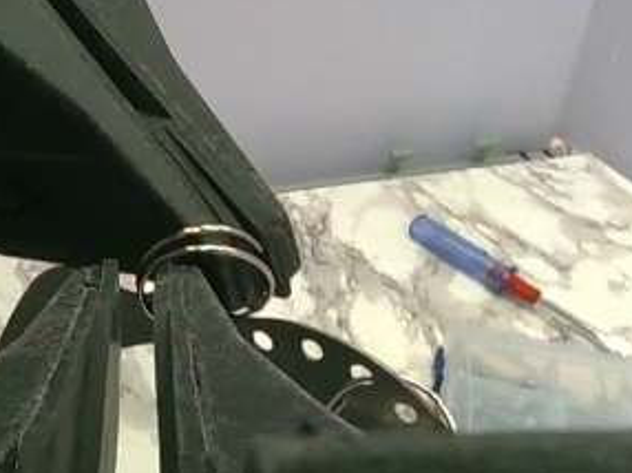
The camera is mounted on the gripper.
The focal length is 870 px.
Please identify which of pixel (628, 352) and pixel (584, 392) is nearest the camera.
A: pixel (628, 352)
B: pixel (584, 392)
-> B
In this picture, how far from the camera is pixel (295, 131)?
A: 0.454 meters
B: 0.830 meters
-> B
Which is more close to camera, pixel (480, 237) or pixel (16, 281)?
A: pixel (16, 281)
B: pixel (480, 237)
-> A
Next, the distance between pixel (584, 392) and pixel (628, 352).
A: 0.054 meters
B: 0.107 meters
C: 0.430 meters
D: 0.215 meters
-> B
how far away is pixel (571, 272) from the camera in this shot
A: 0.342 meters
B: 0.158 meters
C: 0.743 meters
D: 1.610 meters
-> C
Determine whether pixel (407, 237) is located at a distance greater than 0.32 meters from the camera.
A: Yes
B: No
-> A
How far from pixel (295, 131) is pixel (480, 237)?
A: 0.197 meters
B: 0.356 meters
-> A
